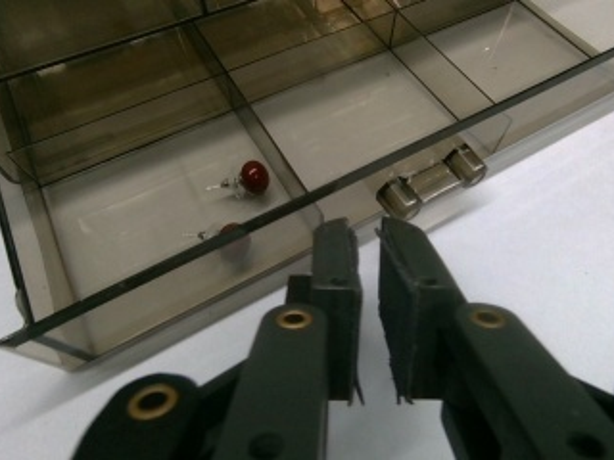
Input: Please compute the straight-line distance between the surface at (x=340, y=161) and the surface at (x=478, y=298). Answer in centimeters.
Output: 6.6 cm.
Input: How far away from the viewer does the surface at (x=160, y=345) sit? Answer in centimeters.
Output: 12.0 cm.
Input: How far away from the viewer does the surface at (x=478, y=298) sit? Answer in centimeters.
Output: 12.4 cm.
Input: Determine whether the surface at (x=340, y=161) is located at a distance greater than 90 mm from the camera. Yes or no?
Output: Yes.
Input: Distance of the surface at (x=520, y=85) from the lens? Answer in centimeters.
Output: 16.8 cm.
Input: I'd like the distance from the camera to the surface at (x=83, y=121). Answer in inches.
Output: 6.2 in.
